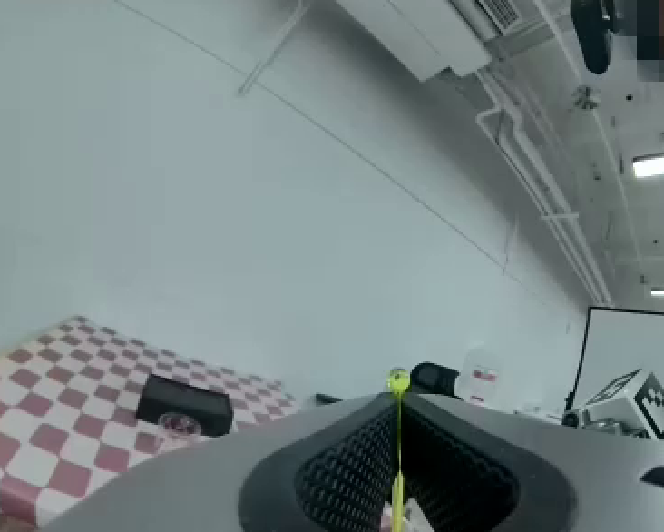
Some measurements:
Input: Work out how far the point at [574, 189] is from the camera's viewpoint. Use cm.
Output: 197.0 cm
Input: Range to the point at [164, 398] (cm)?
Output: 65.5 cm
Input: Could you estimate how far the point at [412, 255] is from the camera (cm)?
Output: 182.2 cm
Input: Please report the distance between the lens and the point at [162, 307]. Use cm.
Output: 120.2 cm
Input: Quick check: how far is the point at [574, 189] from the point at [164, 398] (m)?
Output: 3.266 m
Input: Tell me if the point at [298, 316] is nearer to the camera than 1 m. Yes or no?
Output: no
